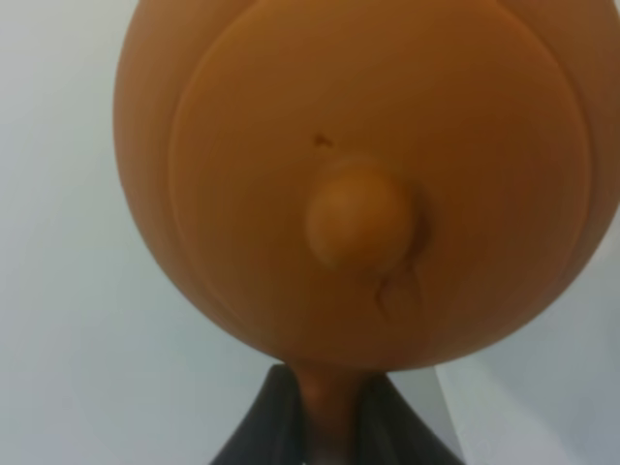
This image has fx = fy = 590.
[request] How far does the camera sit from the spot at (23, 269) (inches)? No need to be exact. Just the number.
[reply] 10
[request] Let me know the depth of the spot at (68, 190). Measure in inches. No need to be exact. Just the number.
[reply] 9
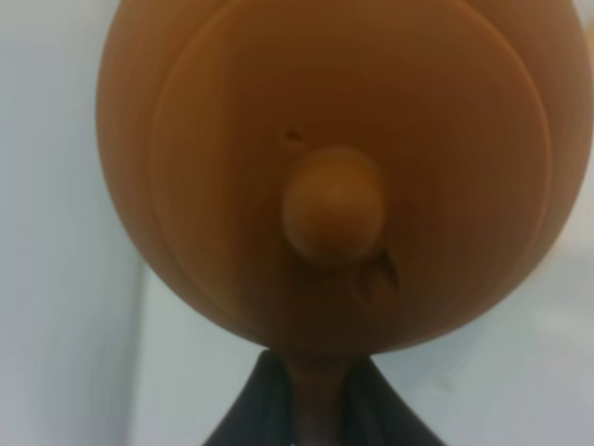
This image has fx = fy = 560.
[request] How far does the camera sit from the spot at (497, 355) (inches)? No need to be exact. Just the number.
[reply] 10
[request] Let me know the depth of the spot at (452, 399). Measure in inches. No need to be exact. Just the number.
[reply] 10
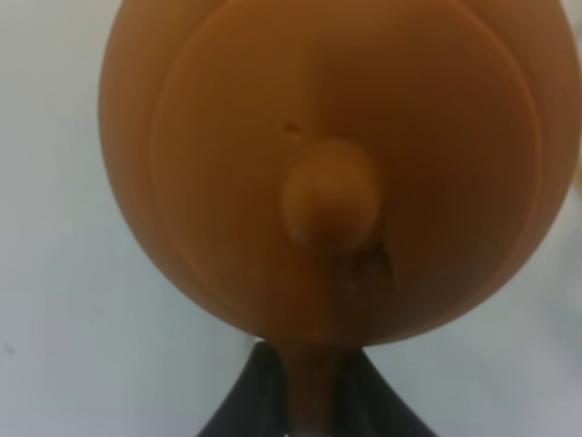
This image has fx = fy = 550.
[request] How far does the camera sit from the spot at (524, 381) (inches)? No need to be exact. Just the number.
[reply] 8
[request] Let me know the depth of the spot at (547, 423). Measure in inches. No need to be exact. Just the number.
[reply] 8
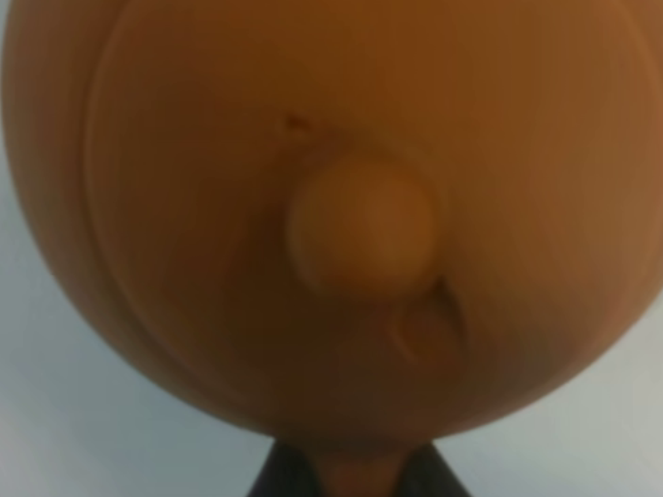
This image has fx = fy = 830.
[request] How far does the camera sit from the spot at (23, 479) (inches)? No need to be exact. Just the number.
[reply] 9
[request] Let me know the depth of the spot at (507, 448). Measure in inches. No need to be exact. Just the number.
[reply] 8
